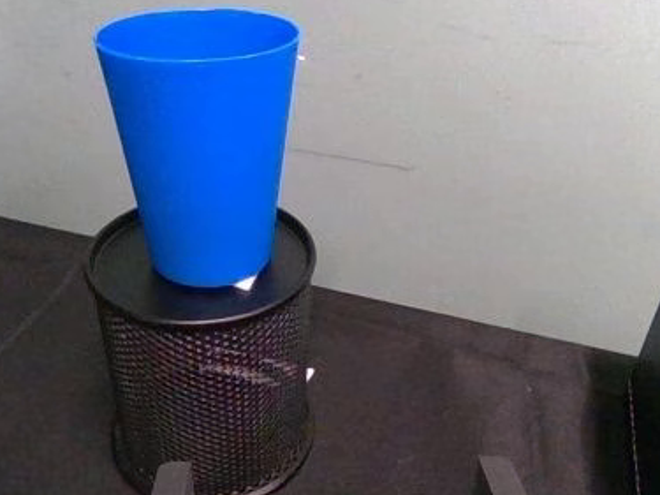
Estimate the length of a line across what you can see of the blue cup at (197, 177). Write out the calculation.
Actual size ≈ 9.5 cm
Edges: (197, 9), (197, 286)
Apparent size = 286 - 9 = 277 px
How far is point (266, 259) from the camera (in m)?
0.247
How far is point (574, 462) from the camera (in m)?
0.297
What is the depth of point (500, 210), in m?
0.623
